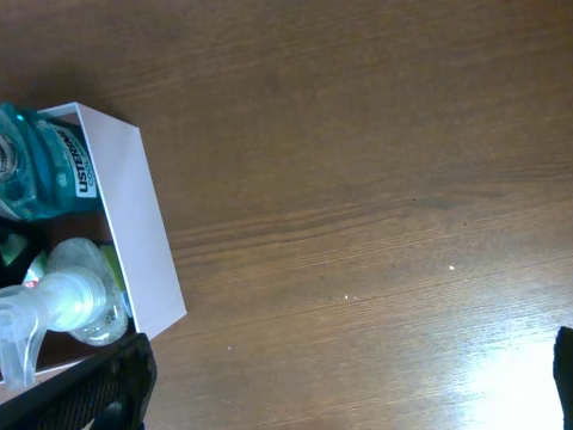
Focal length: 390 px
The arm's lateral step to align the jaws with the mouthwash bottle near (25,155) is 20 centimetres left.
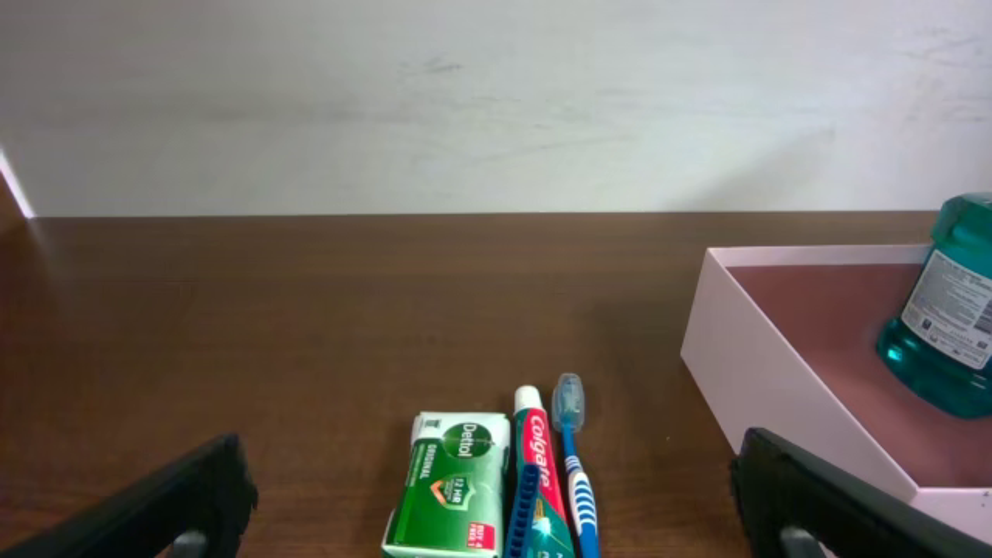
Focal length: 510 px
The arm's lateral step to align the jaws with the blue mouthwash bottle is 29 centimetres right.
